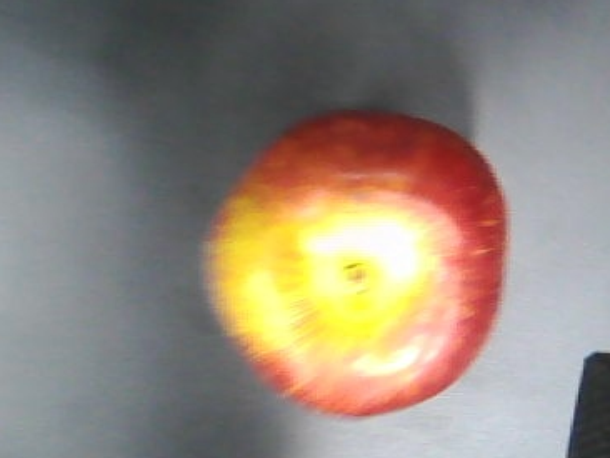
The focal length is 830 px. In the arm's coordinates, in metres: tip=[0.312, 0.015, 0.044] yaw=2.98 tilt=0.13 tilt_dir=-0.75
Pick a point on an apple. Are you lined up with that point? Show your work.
Apple: at (357, 263)
Going straight down, the gripper lands at: (315, 257)
Gap right in the picture ≈ 0.009 m
Gap up in the picture ≈ -0.001 m
Picture right, in the arm's axes = (cos(yaw), sin(yaw)) = (cos(2.98), sin(2.98)) = (-0.987, 0.161)
Picture up, in the arm's axes = (-sin(yaw), cos(yaw)) = (-0.161, -0.987)
Move = gap right × picture right + gap up × picture up = 0.009 × (-0.987, 0.161) + (-0.001) × (-0.161, -0.987) = (-0.009, 0.002) m
Goal = tip + move = (0.312, 0.015) + (-0.009, 0.002) = (0.303, 0.017) m
Length of the move = √((-0.009)² + 0.002²) = 0.009 m
Lined up (within 0.02 m)? 0.009 < 0.02, so yes
